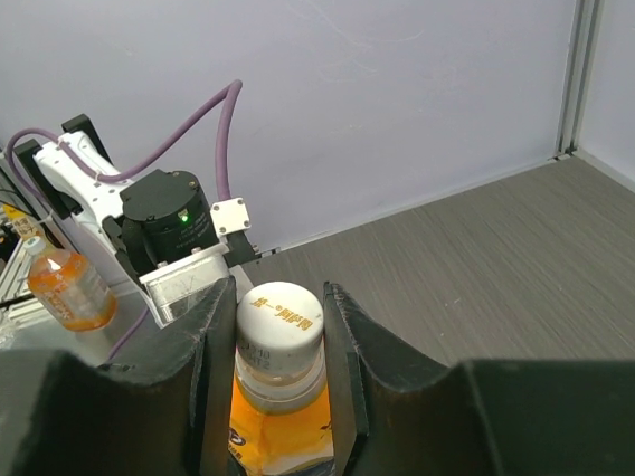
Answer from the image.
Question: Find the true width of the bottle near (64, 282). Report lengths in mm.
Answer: approx. 102 mm

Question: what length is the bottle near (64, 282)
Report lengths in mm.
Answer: approx. 200 mm

